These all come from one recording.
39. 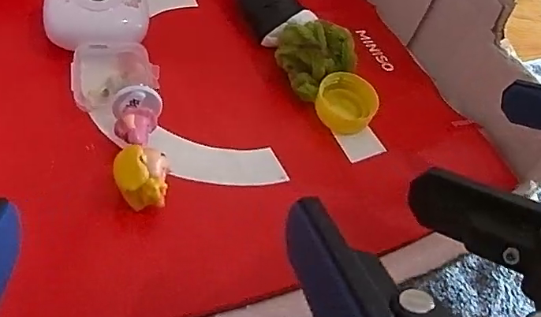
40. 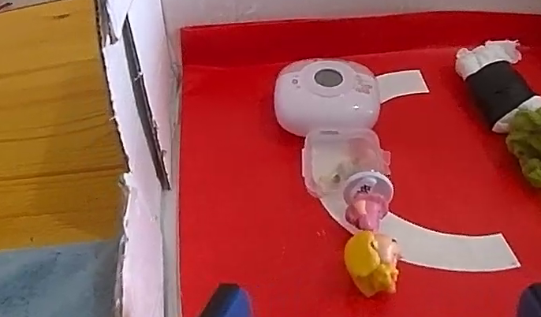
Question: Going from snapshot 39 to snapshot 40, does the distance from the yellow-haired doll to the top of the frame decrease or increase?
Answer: increase

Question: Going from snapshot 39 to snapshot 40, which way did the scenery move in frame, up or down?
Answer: down

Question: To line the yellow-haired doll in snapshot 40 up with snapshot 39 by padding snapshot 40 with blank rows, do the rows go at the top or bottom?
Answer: bottom

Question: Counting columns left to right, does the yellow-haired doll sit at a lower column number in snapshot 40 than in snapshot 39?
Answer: no

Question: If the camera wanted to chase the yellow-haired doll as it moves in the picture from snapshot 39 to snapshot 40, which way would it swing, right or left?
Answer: right

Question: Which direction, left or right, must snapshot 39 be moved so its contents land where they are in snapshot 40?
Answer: right

